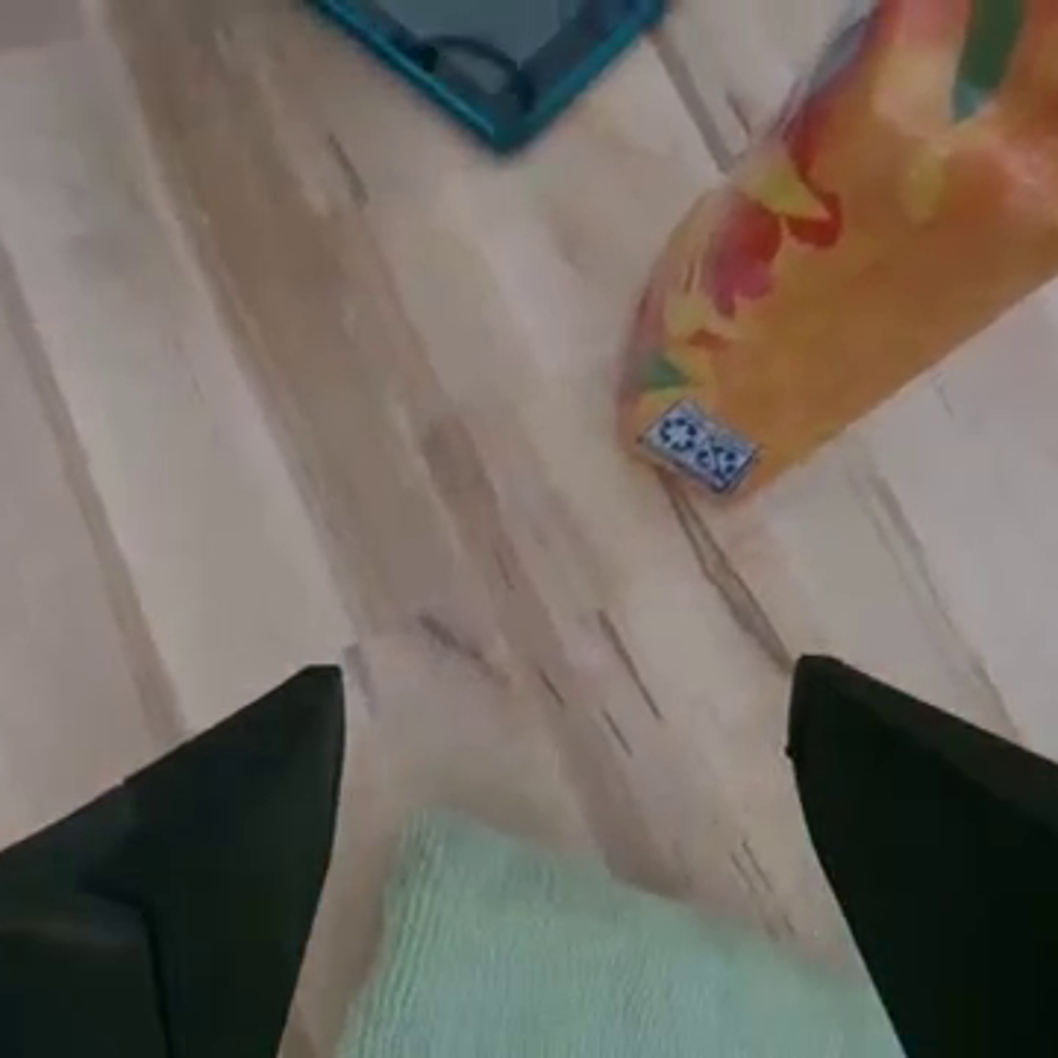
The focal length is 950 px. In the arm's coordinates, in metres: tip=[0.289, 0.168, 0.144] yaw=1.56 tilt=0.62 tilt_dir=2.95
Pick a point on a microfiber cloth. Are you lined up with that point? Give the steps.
Microfiber cloth: at (589, 956)
Going straight down, the gripper lands at: (441, 744)
Offset right in the picture ≈ 0.036 m
Offset up in the picture ≈ -0.052 m
Picture right, in the arm's axes = (cos(yaw), sin(yaw)) = (cos(1.56), sin(1.56)) = (0.011, 1.000)
Picture up, in the arm's axes = (-sin(yaw), cos(yaw)) = (-1.000, 0.011)
Move = offset right × picture right + offset up × picture up = 0.036 × (0.011, 1.000) + (-0.052) × (-1.000, 0.011) = (0.052, 0.035) m
Goal = tip + move = (0.289, 0.168) + (0.052, 0.035) = (0.341, 0.203) m
Distance to move = √(0.052² + 0.035²) = 0.063 m
Lined up (within 0.02 m)? 0.063 ≥ 0.02, so no
